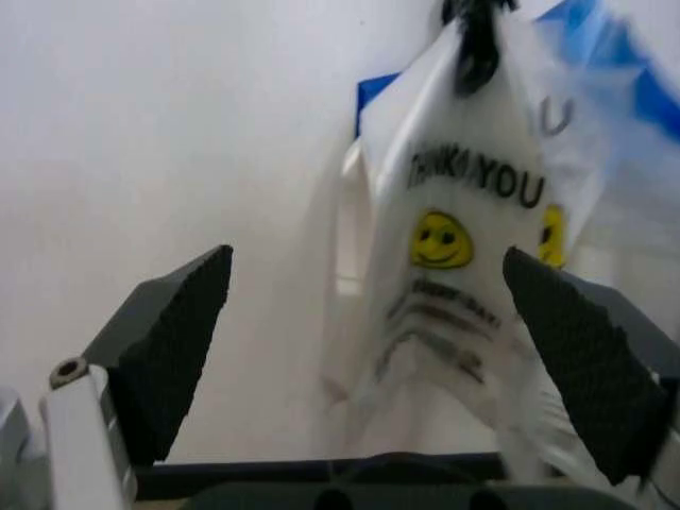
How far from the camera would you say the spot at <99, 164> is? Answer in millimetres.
383 millimetres from the camera.
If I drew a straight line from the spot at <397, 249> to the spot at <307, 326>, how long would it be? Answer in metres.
That's roughly 0.162 metres.
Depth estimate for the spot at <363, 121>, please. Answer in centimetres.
It's 37.4 centimetres away.
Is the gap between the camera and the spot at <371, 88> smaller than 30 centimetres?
No
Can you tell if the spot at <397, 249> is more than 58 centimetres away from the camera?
No
